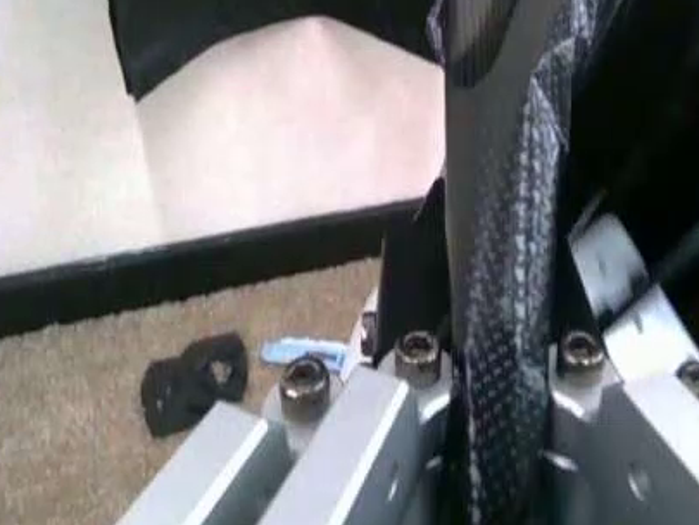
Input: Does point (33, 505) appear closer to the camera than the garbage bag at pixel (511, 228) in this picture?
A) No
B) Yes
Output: A)
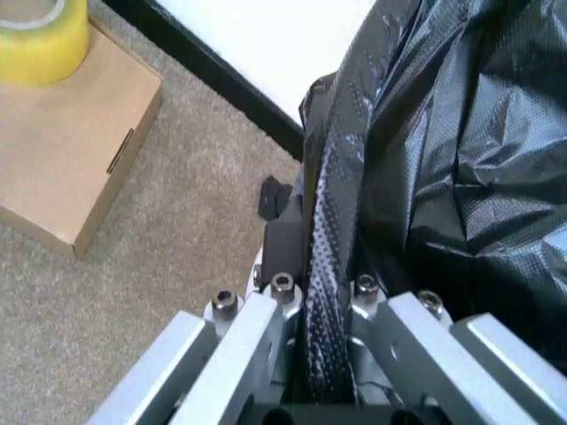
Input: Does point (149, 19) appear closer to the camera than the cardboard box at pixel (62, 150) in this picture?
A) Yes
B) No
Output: B)
